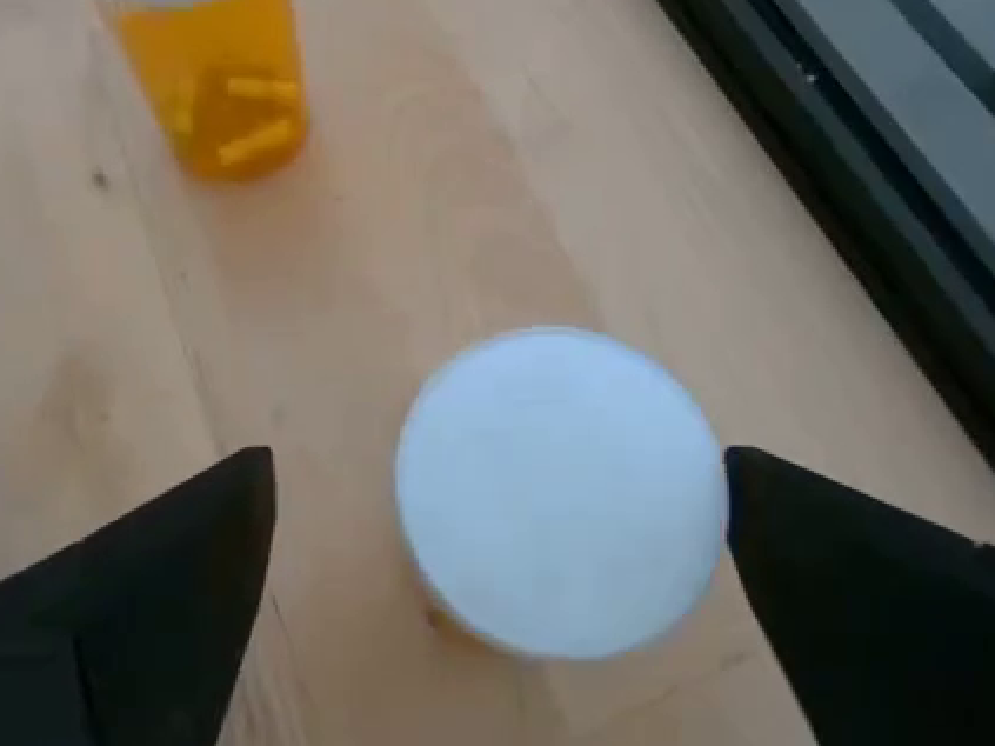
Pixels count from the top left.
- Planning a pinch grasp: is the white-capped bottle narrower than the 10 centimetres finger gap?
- Yes.
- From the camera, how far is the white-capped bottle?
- In this image, the depth of the white-capped bottle is roughly 10.0 centimetres.
